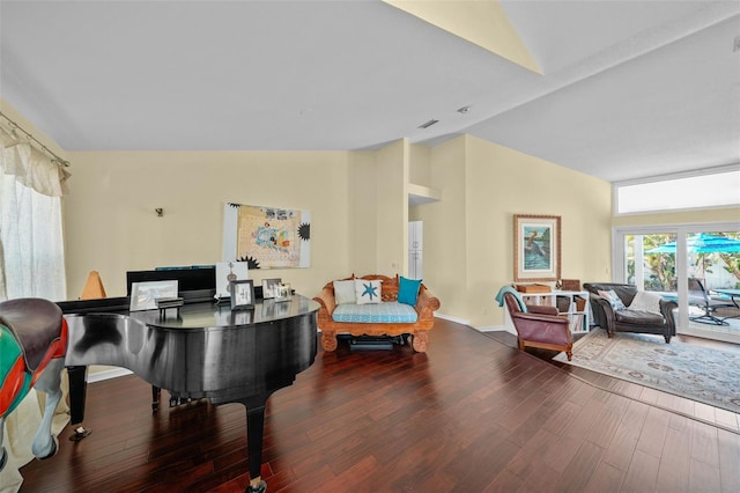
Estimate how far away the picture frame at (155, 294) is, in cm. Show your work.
Opposite edges: (130, 297), (178, 293)
Real size: about 35.6 cm
Apparent size = sqrt((178 - 130)^2 + (297 - 293)^2) = 48 px
Focal length: about 260 px
Distance from the camera = focal length * real size / apparent size = 260 * 35.6 / 48 = 192.8 cm
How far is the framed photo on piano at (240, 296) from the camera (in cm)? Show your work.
Opposite edges: (242, 279), (242, 310)
Real size: about 23.4 cm
Apparent size = 310 - 279 = 31 px
Distance from the camera = focal length * real size / apparent size = 260 * 23.4 / 31 = 196.3 cm
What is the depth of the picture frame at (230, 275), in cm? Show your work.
Opposite edges: (227, 261), (227, 297)
Real size: about 32.0 cm
Apparent size = 297 - 261 = 36 px
Distance from the camera = focal length * real size / apparent size = 260 * 32.0 / 36 = 231.1 cm
